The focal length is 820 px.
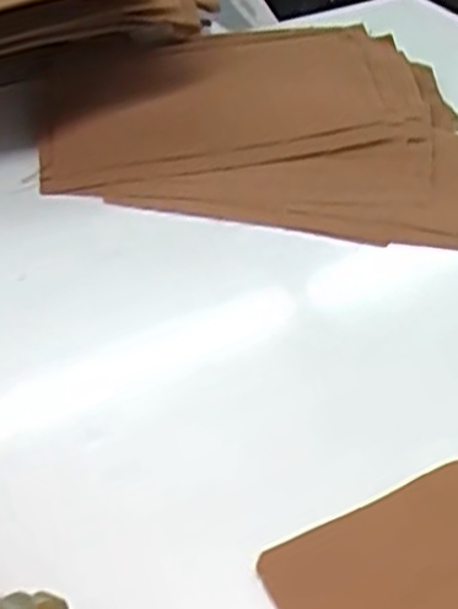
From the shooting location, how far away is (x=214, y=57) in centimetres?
53.4

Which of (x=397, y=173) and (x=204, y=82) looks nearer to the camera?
(x=397, y=173)

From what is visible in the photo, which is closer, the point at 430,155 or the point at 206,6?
the point at 430,155

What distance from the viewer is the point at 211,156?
0.490 m

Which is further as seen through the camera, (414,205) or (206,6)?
(206,6)

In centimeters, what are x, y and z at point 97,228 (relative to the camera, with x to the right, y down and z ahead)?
(-7.3, -4.2, 46.8)

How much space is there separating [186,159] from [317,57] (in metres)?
0.116

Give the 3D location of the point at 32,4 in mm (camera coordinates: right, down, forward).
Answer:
(-109, -167, 474)

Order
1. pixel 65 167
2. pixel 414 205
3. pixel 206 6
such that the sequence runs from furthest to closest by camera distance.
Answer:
pixel 206 6 > pixel 65 167 > pixel 414 205

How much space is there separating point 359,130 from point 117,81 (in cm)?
16.1

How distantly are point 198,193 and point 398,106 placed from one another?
0.135 metres

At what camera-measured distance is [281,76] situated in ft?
1.703

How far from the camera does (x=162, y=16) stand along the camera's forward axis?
499 mm

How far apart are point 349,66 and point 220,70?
8.1 cm

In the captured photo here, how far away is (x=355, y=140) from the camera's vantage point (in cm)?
48.7

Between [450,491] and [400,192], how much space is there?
0.202 meters

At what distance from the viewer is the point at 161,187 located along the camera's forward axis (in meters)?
0.478

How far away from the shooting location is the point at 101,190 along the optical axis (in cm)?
48.0

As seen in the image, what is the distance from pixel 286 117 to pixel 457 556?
296 mm

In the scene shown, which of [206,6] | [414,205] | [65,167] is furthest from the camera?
[206,6]

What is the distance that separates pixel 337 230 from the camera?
0.451 meters

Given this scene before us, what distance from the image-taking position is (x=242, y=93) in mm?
508

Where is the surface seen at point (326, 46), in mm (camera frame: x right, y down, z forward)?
(63, -166, 535)
